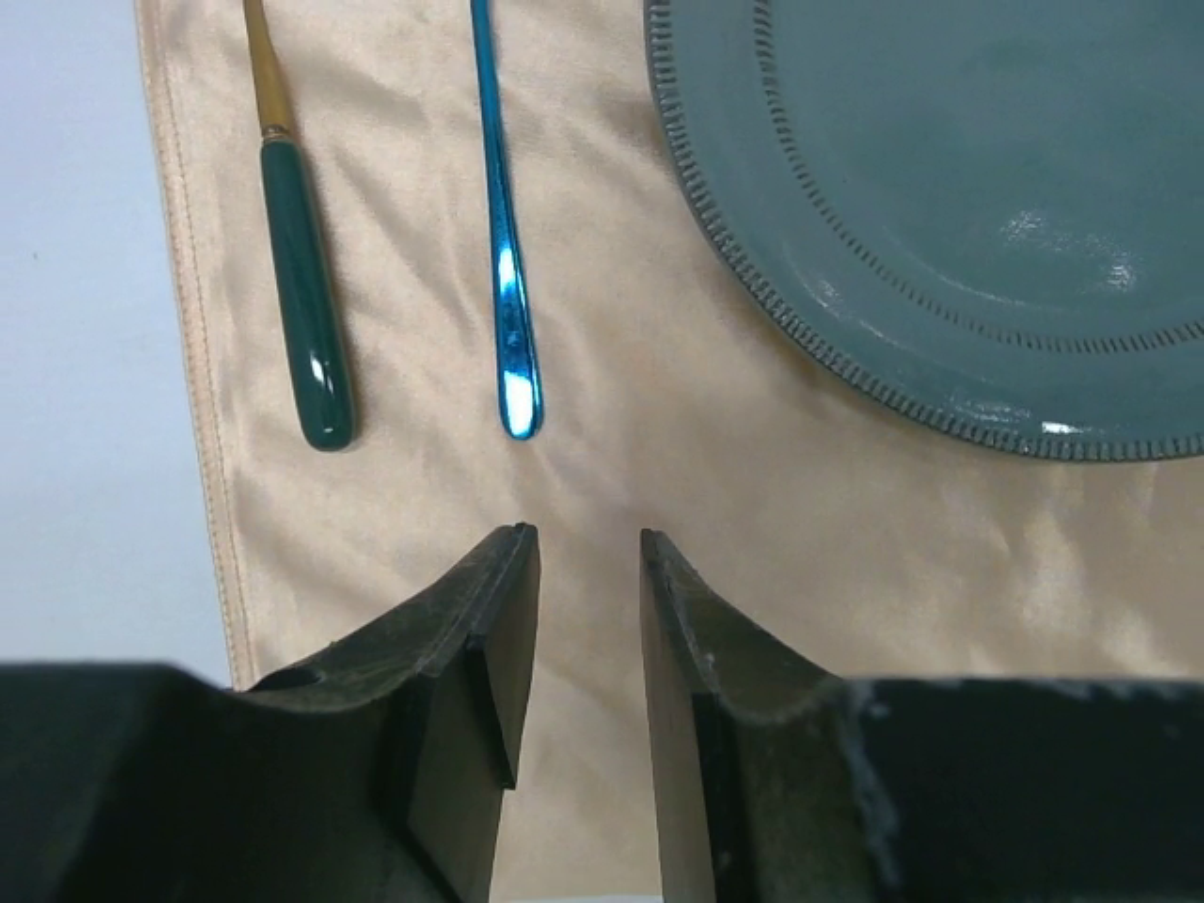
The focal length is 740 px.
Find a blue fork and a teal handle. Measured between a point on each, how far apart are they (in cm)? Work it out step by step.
Blue fork: at (520, 394), depth ≈ 19.8 cm
Teal handle: at (320, 371), depth ≈ 19.2 cm
Gap in the image plane ≈ 5.2 cm
Depth gap = 19.8 − 19.2 = 0.6 cm
Straight-line distance = √(gap in the image plane² + depth gap²) = √(5.2² + 0.6²) = 5.2 cm
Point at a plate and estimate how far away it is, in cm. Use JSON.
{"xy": [950, 189], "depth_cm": 18.1}
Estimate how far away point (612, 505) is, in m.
0.20
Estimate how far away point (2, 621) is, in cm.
21.3
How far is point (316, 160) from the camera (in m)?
0.20
